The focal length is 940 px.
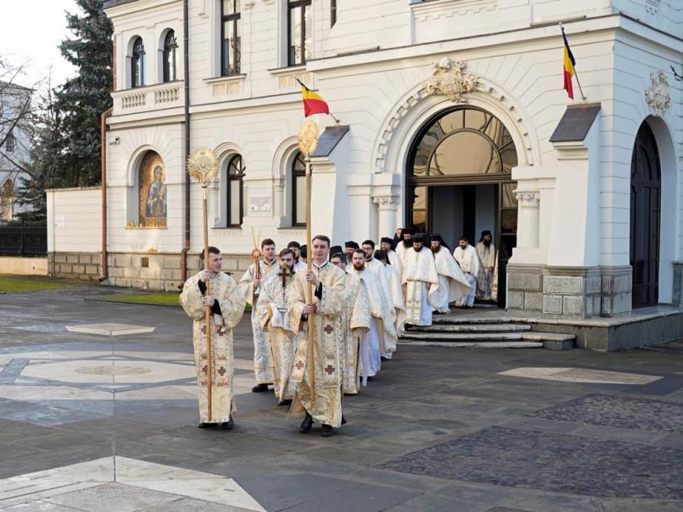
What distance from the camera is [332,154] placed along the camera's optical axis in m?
19.7

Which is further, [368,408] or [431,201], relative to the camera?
[431,201]

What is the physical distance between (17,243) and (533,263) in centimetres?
2333

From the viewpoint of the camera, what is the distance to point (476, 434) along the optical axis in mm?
9195

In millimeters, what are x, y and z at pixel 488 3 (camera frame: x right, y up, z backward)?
(2823, 4845, -18106)

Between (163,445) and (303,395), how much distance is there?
57.5 inches

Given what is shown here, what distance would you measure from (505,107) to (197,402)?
9.79 metres

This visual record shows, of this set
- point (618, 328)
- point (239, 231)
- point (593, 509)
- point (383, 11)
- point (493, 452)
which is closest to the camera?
point (593, 509)

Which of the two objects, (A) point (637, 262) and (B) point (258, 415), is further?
(A) point (637, 262)

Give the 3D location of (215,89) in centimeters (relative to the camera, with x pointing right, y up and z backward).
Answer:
(-347, 457, -2601)

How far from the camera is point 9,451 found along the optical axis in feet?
26.9

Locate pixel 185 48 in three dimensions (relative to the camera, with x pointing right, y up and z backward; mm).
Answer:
(-4372, 5819, -26526)

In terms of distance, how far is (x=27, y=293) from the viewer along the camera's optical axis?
27.1 metres

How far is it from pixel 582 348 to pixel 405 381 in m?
4.90

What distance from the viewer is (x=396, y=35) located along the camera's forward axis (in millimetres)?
19300

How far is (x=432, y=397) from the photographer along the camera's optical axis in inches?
444

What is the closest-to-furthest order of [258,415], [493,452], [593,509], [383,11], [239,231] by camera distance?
[593,509]
[493,452]
[258,415]
[383,11]
[239,231]

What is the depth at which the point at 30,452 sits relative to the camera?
8.18 metres

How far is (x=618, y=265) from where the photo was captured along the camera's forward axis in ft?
55.6

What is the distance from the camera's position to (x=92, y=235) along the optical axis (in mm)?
30197

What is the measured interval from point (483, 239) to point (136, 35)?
13611 millimetres

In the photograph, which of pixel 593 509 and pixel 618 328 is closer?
pixel 593 509

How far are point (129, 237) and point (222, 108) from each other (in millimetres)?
5561
